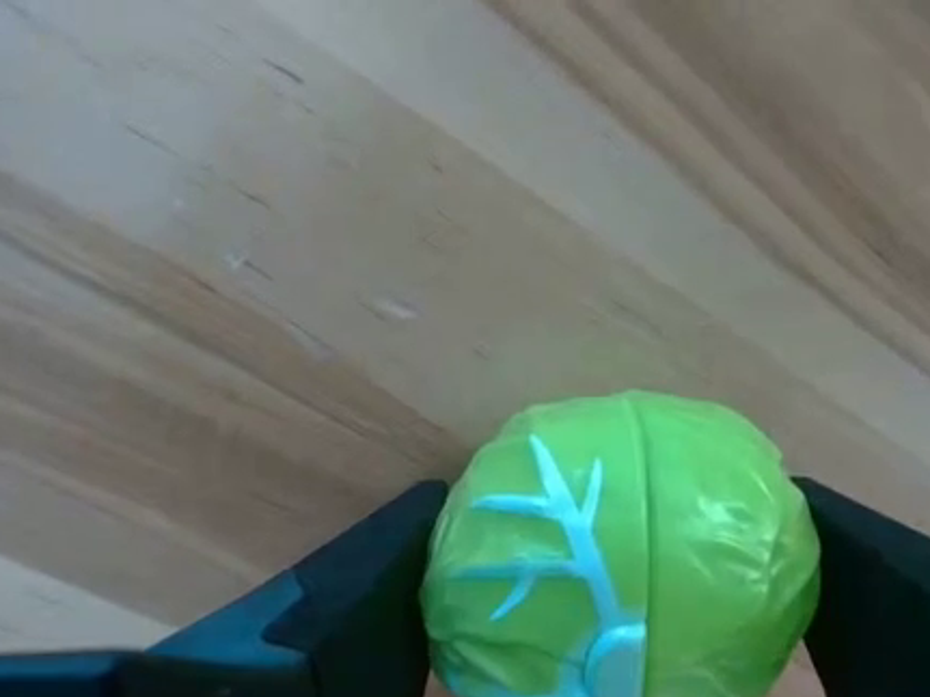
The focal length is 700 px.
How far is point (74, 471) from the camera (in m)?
0.103
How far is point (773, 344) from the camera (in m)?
0.112
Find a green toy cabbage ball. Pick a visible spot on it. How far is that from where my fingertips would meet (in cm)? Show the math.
Where the fingertips would meet: at (625, 511), depth ≈ 10.9 cm
Green toy cabbage ball: at (620, 590), depth ≈ 7.5 cm
Forward = object depth - fingertip depth = 7.5 - 10.9 = -3.4 cm
Right of the fingertips ≈ -0.4 cm
Down from the fingertips ≈ 0.3 cm
Straight-line distance = √(forward² + right² + down²) = √((-3.4)² + (-0.4)² + 0.3²) = 3.4 cm
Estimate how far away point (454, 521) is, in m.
0.083
